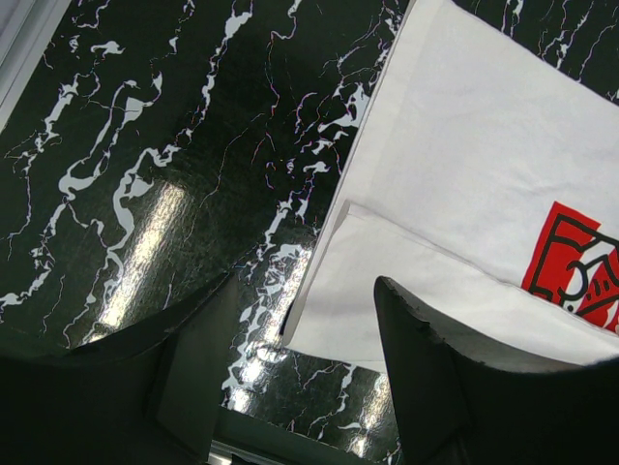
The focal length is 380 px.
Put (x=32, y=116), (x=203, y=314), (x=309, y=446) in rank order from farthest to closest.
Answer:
(x=309, y=446) → (x=32, y=116) → (x=203, y=314)

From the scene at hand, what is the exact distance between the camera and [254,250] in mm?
328

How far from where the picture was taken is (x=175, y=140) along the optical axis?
30.7 centimetres

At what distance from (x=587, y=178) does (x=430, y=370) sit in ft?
1.369

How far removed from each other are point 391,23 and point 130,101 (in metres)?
0.237

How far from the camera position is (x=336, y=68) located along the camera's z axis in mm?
331

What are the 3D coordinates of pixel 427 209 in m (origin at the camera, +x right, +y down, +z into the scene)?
(0.110, -0.025, 0.358)

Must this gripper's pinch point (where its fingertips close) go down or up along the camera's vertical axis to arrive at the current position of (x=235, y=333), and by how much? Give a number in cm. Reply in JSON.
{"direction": "down", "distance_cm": 6.6}

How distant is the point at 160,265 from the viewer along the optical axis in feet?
1.023

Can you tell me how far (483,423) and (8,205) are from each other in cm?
34.7

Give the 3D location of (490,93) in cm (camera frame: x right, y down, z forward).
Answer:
(17.5, -13.8, 36.3)

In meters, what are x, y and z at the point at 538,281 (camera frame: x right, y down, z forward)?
(0.238, 0.047, 0.391)

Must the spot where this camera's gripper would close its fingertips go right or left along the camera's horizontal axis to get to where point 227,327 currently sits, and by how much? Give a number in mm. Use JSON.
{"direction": "left", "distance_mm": 28}

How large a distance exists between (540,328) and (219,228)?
0.342 m

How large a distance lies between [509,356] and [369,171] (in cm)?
28.3

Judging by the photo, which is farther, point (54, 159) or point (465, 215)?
point (465, 215)

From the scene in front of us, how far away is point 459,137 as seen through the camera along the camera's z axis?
360 millimetres

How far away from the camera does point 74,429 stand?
53mm

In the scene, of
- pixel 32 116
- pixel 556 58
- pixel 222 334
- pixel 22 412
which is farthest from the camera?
pixel 556 58

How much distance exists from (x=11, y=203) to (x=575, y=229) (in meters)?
0.523

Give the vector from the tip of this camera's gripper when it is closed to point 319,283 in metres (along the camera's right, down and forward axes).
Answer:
(0.010, 0.023, 0.189)

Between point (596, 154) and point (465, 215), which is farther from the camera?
point (596, 154)

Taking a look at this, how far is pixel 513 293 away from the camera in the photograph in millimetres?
376

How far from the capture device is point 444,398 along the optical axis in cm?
7.8

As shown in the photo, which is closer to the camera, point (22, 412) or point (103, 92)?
point (22, 412)

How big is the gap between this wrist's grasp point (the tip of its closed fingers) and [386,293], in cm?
3.2

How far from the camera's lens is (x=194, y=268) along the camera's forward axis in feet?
1.044
